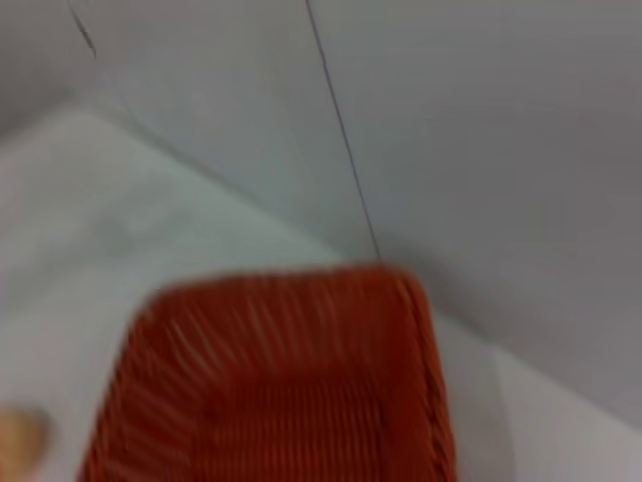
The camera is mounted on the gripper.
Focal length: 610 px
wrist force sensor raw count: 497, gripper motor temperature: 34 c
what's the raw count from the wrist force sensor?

it reads 497

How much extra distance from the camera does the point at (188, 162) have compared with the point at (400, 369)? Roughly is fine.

Approx. 29 cm

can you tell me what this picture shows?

a blurry view of a red ribbed basket on a pale surface next to a light grey panel, with part of a tan object at the left edge.

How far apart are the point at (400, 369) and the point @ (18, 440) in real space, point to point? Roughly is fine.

Approx. 29 cm

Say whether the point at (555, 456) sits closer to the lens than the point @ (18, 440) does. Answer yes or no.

Yes

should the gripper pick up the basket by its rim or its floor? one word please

rim

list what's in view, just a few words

red basket, tan object, pale surface, grey panel

